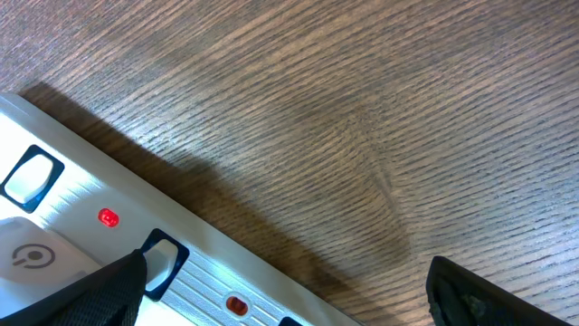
The distance from the camera to pixel [112, 108] is 115 mm.
The depth at pixel [137, 125] is 114 mm.
As far as I can tell, pixel [164, 223] is 99 mm from the camera.
Of pixel [14, 26] and pixel [565, 167], the one in front from the camera's view is pixel [565, 167].
The camera sees pixel [61, 239] at a depth of 94 mm.
Measured point to point, pixel [565, 167] and pixel [112, 108] are 161 mm apart.
Measured from the camera, pixel [424, 241] is 104 mm away.
As the crow flies, pixel [164, 223] to pixel [61, 239] is 32 mm.
